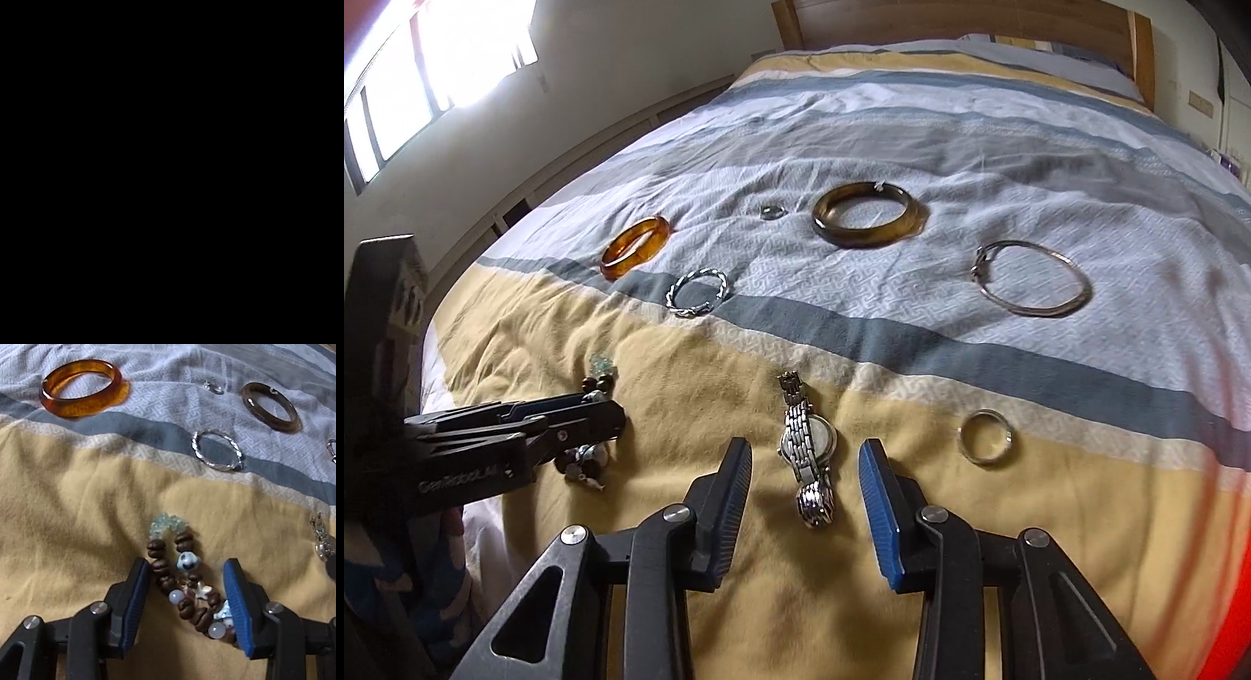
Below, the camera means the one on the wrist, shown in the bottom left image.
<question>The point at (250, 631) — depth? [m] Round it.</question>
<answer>0.07</answer>
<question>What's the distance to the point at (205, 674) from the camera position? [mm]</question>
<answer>83</answer>
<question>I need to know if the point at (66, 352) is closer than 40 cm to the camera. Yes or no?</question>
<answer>yes</answer>
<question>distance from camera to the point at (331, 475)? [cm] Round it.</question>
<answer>19</answer>
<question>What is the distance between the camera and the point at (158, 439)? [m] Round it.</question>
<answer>0.15</answer>
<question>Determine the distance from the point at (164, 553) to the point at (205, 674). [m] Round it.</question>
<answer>0.06</answer>
